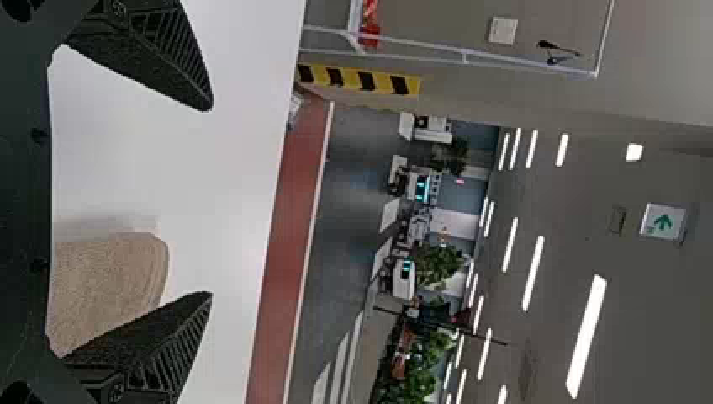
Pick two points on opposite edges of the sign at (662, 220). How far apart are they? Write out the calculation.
True span: about 23.3 cm
Edges: (660, 238), (665, 205)
Apparent span = sqrt((665 - 660)^2 + (238 - 205)^2) = 33 px
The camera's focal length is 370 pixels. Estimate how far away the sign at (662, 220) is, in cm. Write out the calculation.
Depth = focal length * true span / apparent span = 370 * 23.3 / 33 = 261.2 cm
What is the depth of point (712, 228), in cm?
228.0
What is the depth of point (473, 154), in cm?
1164.8
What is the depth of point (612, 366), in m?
3.047
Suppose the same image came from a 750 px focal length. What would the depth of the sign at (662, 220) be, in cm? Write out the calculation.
Depth = focal length * true span / apparent span = 750 * 23.3 / 33 = 529.5 cm
